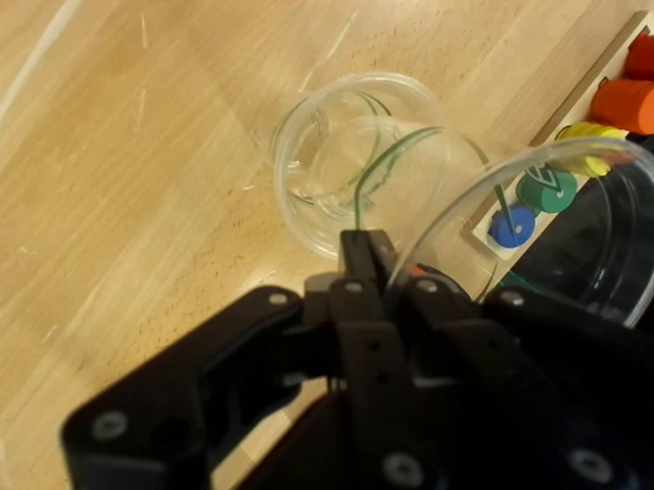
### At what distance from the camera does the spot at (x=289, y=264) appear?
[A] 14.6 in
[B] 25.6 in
A

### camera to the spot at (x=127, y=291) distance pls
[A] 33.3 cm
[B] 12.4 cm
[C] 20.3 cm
A

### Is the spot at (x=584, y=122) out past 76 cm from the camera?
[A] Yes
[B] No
B

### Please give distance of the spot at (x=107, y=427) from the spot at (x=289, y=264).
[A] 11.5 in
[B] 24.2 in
A

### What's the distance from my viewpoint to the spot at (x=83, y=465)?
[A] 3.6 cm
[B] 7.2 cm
B

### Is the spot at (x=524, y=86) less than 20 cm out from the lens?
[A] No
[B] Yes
A

